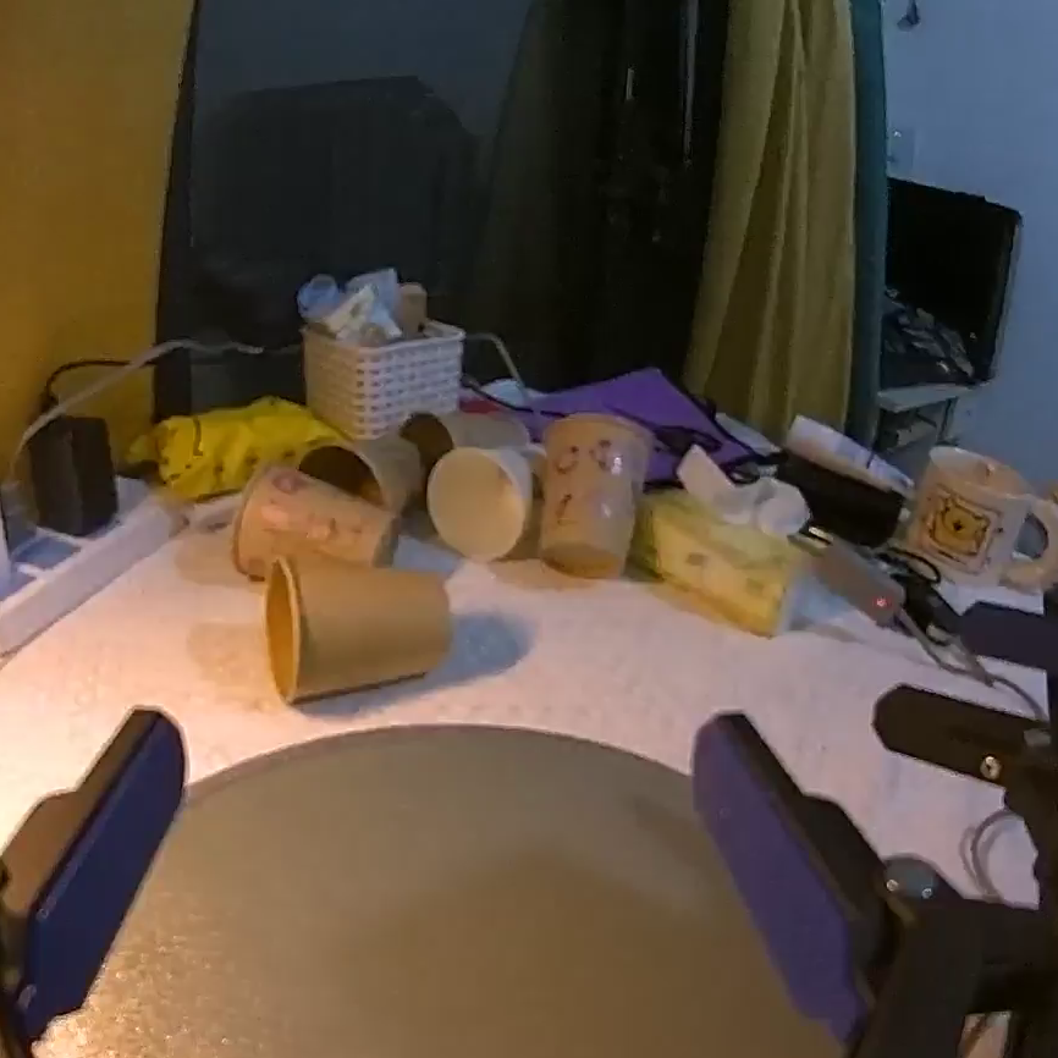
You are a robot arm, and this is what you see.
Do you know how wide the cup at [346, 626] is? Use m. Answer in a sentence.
To grasp the cup at [346, 626], the gripper must open about 0.058 m.

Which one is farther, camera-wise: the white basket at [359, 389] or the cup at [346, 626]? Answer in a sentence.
Of the white basket at [359, 389] and the cup at [346, 626], the one with the larger depth is the white basket.

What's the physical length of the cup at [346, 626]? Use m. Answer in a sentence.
From one end to the other, the cup at [346, 626] is roughly 0.092 m.

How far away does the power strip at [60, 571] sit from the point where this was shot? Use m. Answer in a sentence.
The depth of the power strip at [60, 571] is 0.394 m.

